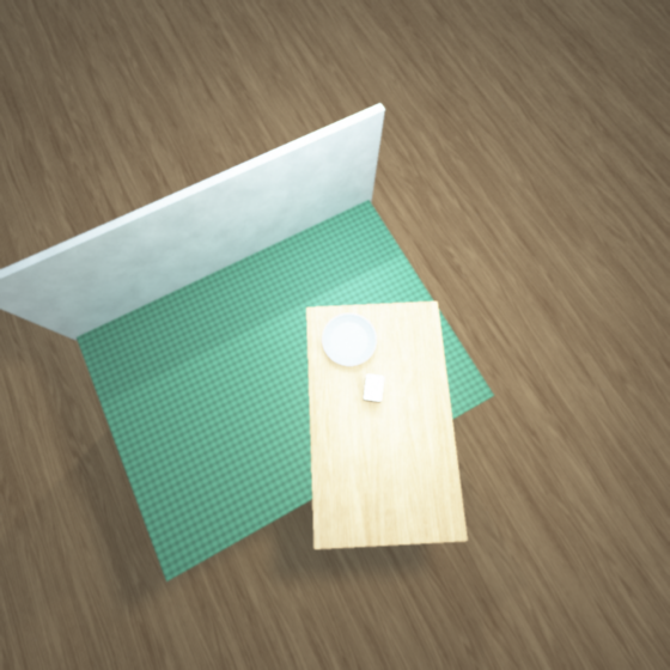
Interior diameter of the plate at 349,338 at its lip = 15.1 centimetres
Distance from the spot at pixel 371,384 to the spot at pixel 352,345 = 13.7 centimetres
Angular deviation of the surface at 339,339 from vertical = 90 deg
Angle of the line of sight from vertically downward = 16 deg
